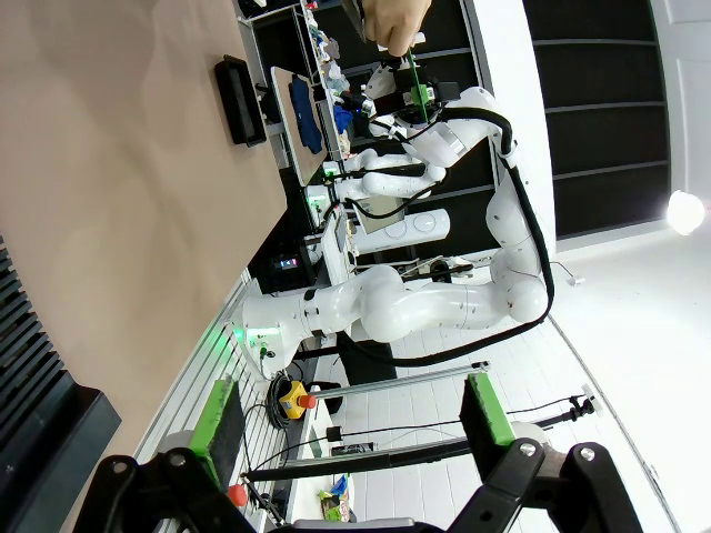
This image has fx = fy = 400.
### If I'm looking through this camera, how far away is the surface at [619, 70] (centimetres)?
400.0

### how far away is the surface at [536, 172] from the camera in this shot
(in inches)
175.6

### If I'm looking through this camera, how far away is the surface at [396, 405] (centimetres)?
336.2

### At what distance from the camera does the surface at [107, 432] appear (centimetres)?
22.2

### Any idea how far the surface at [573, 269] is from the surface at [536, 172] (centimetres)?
127.9

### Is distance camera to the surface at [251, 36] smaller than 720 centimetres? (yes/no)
Yes.

